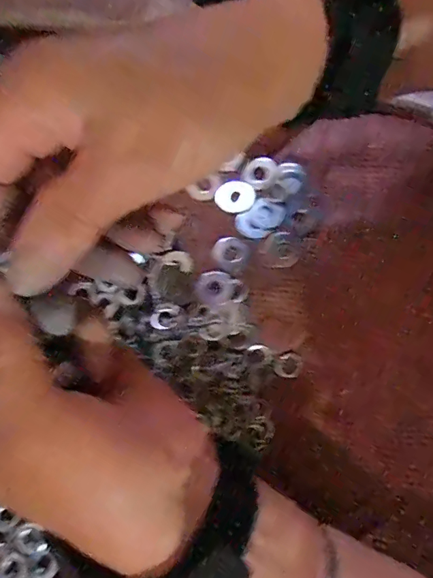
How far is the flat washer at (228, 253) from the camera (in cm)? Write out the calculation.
Opposite edges: (213, 245), (246, 262)
Physical size: about 2.3 cm
Apparent size = sqrt((246 - 213)^2 + (262 - 245)^2) = 37 px
Focal length: about 430 px
Distance = focal length * physical size / apparent size = 430 * 2.3 / 37 = 26.7 cm
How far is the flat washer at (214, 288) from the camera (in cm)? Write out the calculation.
Opposite edges: (195, 288), (233, 288)
Physical size: about 2.3 cm
Apparent size = 233 - 195 = 38 px
Distance = focal length * physical size / apparent size = 430 * 2.3 / 38 = 26.0 cm
